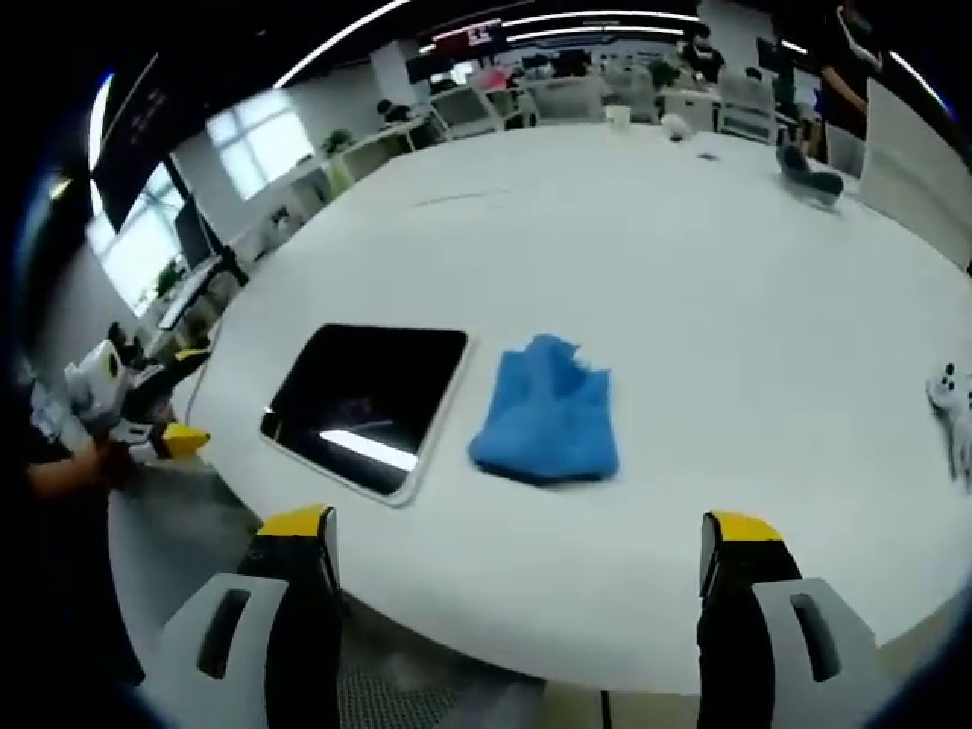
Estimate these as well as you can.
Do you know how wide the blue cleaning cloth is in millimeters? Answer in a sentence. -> The real width of the blue cleaning cloth is roughly 82 millimetres.
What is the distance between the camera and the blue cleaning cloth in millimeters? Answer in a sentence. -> The camera is separated from the blue cleaning cloth by 185 millimetres.
